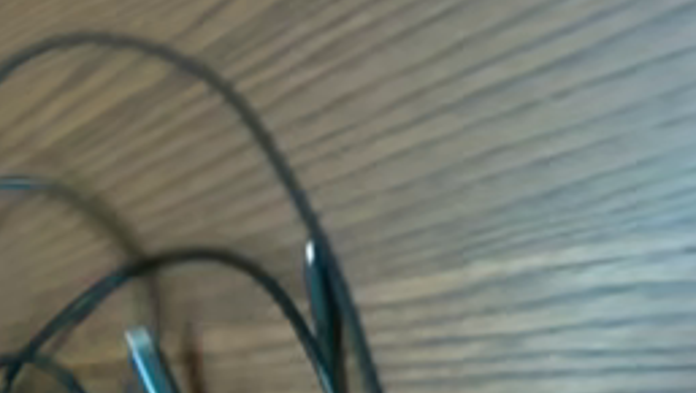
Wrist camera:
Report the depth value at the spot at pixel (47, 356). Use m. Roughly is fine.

~0.37 m

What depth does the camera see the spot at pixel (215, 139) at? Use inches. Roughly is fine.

~13 in

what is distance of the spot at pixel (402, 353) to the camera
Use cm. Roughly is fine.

~29 cm

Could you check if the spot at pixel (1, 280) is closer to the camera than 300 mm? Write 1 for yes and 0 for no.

0

